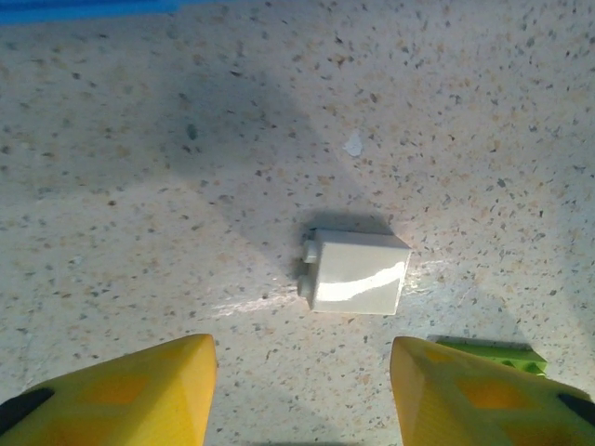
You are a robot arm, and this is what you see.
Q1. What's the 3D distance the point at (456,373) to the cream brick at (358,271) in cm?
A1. 7.9

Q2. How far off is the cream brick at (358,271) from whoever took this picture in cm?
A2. 14.8

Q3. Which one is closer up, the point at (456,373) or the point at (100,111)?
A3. point at (456,373)

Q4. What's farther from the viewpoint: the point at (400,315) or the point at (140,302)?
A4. point at (400,315)

